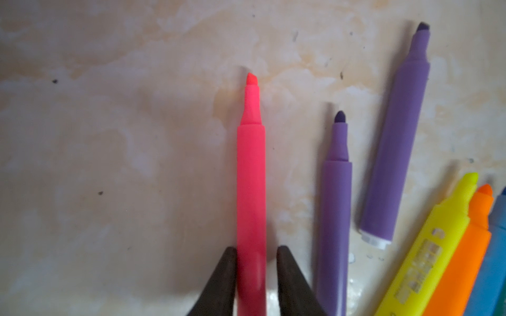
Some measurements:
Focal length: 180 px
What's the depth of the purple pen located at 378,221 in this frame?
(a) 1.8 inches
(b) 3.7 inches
b
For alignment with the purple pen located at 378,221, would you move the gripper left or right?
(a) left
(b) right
b
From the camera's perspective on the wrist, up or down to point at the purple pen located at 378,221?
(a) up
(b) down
a
